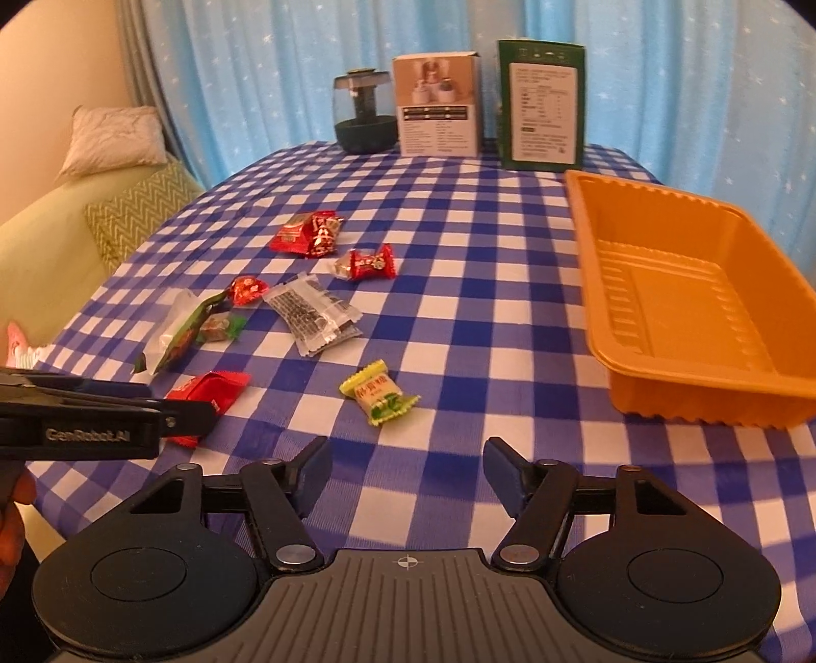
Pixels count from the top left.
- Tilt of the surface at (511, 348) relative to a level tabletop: 0 degrees
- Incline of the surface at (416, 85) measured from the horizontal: 87 degrees
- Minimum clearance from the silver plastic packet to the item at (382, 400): 0.032m
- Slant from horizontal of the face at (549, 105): 89 degrees
